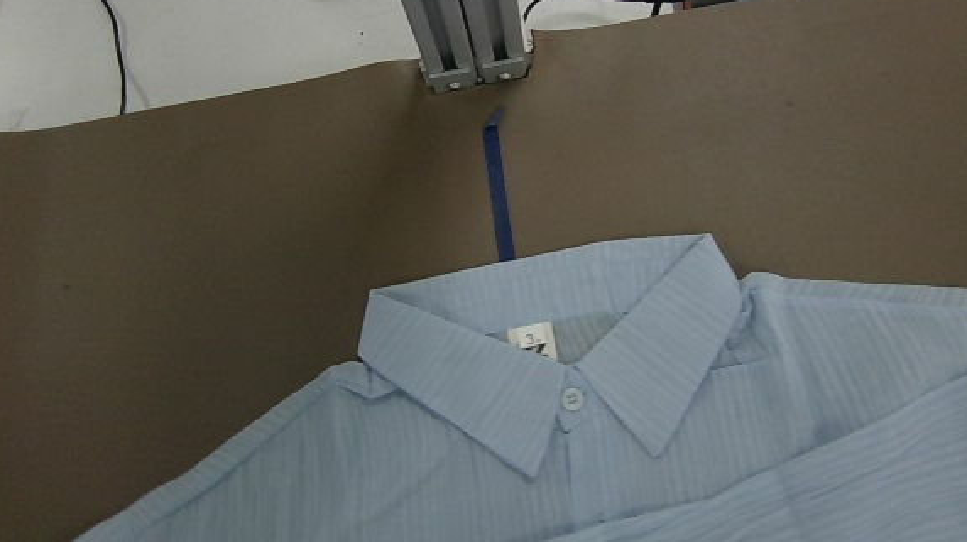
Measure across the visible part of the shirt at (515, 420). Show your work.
True size ≈ 15.6 cm
Endpoints: (463, 272), (557, 536)
Apparent size = √((557 - 463)² + (536 - 272)²) = 280 px
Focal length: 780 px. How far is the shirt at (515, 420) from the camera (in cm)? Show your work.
Depth = focal length · true size / apparent size = 780 · 15.6 / 280 = 43.5 cm
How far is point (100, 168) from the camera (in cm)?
52.0
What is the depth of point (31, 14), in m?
0.697
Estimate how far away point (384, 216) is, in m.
0.491
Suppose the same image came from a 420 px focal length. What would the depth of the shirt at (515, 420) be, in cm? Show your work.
Depth = focal length · true size / apparent size = 420 · 15.6 / 280 = 23.4 cm
